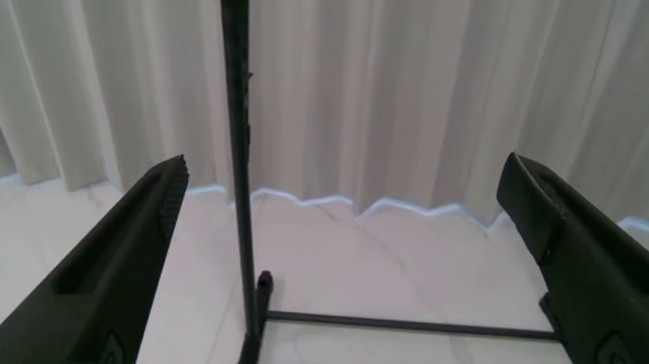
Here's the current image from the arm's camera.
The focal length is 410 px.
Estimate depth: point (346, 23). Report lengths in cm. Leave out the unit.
110.8

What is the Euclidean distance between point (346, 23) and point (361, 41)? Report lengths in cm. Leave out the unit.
6.2

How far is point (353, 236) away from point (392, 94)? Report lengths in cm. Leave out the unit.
43.8

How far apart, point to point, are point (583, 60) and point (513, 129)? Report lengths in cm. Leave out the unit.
24.2

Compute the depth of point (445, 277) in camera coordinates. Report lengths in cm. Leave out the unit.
112.7

